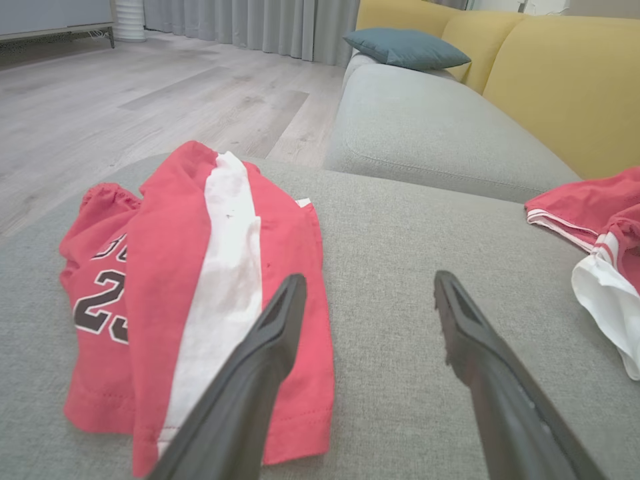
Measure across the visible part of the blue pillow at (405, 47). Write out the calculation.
Real span ≈ 64.1 cm
Endpoints: (345, 36), (470, 60)
Span in pixels = √((470 − 345)² + (60 − 36)²) = 127 px
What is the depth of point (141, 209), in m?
0.198
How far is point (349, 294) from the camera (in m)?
0.232
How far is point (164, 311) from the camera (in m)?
0.152
